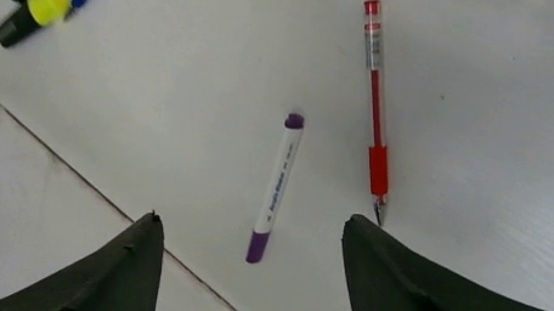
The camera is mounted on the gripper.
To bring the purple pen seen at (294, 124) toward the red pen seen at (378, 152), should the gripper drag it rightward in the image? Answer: yes
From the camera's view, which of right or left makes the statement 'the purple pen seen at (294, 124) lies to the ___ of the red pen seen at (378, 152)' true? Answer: left
